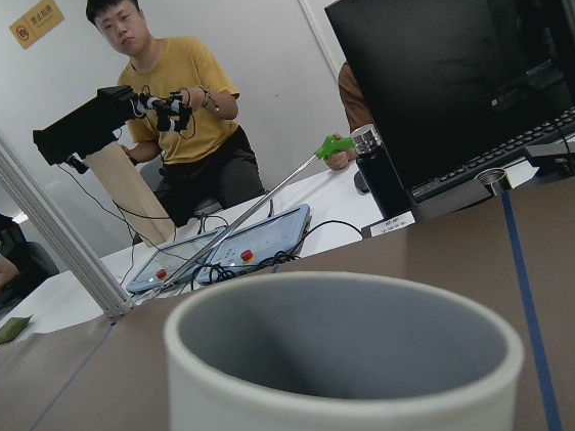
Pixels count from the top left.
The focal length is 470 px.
Question: am i right that the point at (519, 84) is further from camera than the point at (335, 181)
Answer yes or no.
Answer: no

Question: Given the point at (443, 405) and the point at (106, 159), return the one closer to the camera. Tell me briefly.
Answer: The point at (443, 405) is the nearer one.

Question: depth from camera for the point at (182, 398)
Tell me briefly.
Answer: Around 10.2 cm.

